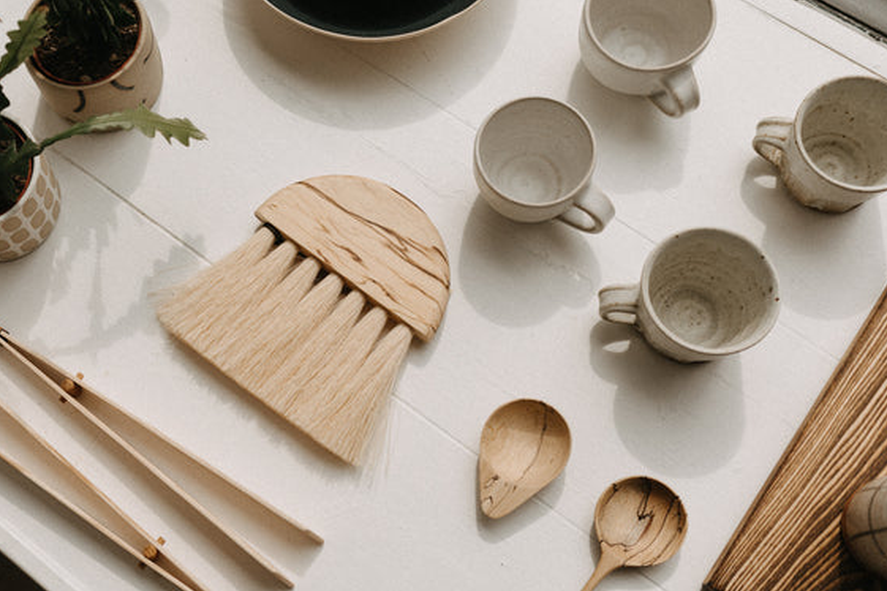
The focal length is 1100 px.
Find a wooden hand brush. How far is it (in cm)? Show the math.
Position in the image: (320, 305)
Opposite edges: (244, 387), (415, 204)
Apparent size = √((415 - 244)² + (387 - 204)²) = 250 px
Actual size ≈ 16.2 cm
Distance from the camera = focal length · actual size / apparent size = 1100 · 16.2 / 250 = 71.3 cm
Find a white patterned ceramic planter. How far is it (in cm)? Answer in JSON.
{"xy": [8, 223], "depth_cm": 67.6}
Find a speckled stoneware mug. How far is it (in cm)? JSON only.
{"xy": [845, 143], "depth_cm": 72.4}
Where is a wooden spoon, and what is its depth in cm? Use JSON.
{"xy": [631, 531], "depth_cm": 67.2}
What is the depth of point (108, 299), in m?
0.725
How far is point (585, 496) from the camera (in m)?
0.690
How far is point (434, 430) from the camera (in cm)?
70.3
